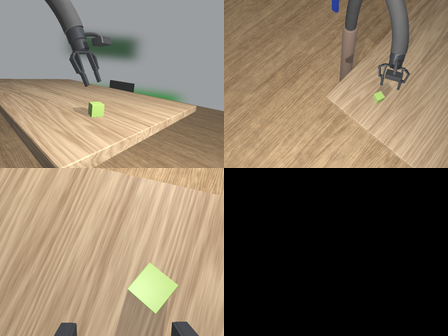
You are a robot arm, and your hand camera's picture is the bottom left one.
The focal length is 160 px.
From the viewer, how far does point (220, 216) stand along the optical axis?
0.229 metres

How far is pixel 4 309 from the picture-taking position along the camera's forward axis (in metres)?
0.231

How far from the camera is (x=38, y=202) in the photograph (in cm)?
26.9

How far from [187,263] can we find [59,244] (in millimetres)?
186

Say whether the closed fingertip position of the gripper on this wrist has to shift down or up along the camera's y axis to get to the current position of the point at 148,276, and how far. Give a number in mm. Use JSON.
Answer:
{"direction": "up", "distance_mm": 29}

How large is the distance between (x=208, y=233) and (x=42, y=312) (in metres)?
0.256

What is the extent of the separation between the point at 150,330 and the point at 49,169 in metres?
0.302

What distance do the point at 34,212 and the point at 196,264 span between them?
10.25 inches

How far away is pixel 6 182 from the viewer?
0.941 ft

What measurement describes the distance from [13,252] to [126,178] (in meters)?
0.214

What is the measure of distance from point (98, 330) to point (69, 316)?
43 mm

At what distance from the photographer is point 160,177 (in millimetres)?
1061

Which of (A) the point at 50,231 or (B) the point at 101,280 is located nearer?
(B) the point at 101,280

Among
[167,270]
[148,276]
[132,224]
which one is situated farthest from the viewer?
[132,224]

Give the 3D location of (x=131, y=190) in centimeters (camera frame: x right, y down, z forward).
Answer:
(3.1, -9.8, 25.5)

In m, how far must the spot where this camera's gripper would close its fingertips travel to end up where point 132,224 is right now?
0.159

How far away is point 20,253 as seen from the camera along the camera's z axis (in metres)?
0.250

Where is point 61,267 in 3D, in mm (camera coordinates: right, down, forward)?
(-74, 22, 237)

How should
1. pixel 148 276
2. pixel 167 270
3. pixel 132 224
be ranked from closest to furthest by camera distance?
pixel 148 276, pixel 167 270, pixel 132 224

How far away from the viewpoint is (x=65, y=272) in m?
0.234

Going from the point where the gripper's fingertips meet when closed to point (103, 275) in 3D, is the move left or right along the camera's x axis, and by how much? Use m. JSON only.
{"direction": "left", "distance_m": 0.021}

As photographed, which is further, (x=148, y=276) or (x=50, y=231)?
(x=50, y=231)

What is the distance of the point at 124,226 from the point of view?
24.2cm

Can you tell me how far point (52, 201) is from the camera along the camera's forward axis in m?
0.266

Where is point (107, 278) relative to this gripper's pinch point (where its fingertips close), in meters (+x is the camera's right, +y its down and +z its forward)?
(-0.015, -0.019, 0.108)

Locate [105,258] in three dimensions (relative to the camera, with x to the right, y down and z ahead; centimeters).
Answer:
(-0.9, 1.0, 23.3)
